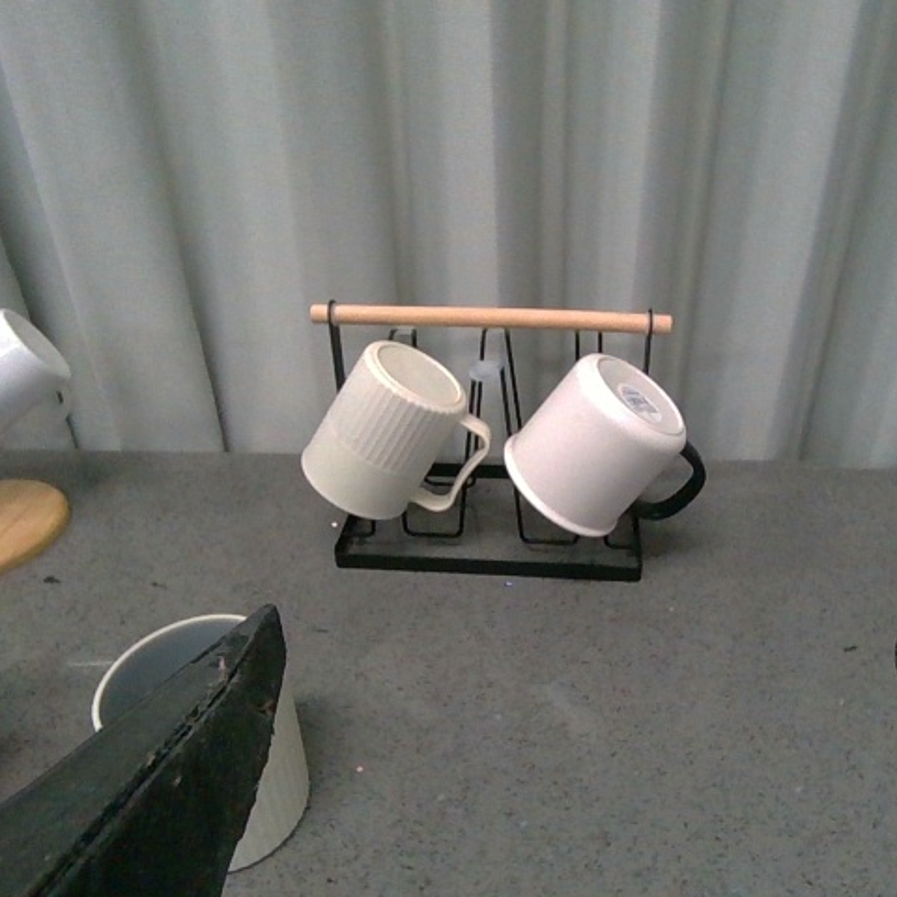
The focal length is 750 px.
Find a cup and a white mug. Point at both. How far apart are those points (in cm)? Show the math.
Cup: pixel (608, 430), depth: about 44.7 cm
White mug: pixel (398, 406), depth: about 46.0 cm
Offset across the image: about 12.8 cm
Depth offset = 46.0 - 44.7 = 1.3 cm
Distance = sqrt(offset across the image^2 + depth offset^2) = sqrt(12.8^2 + 1.3^2) = 12.9 cm
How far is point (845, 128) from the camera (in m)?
0.548
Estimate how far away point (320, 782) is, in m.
0.395
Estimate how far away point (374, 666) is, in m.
0.468
